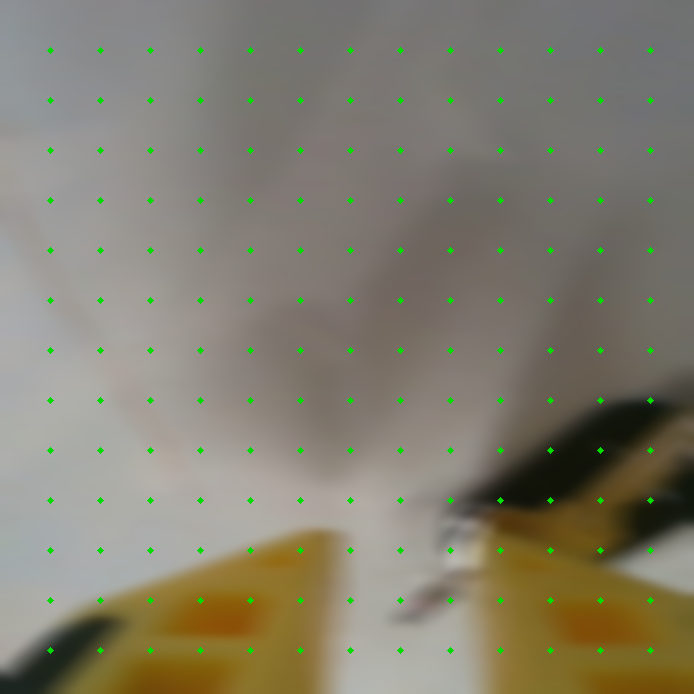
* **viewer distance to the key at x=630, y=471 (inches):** 3.2
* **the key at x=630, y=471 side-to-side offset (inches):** 1.2 to the right
